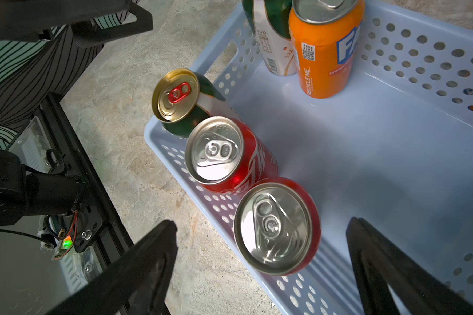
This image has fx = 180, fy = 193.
What forward advance puts the fingertips level with the red can located at 276,227?
2.7 centimetres
Which way, and how far, should the hand shift sideways to be centered on the red can located at 276,227?
1.1 centimetres right
